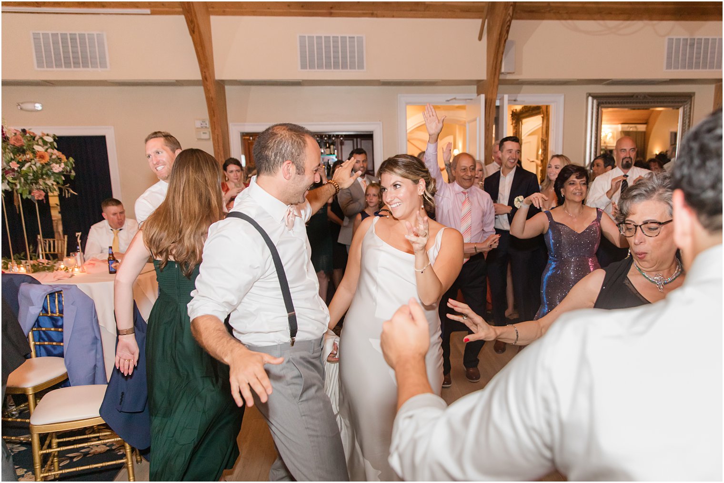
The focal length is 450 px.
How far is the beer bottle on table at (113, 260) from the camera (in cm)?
328.7
